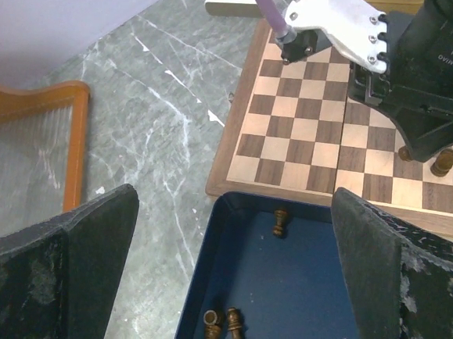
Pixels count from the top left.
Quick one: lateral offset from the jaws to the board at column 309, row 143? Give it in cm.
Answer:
right: 7.7 centimeters
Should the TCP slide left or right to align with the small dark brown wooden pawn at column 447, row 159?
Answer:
right
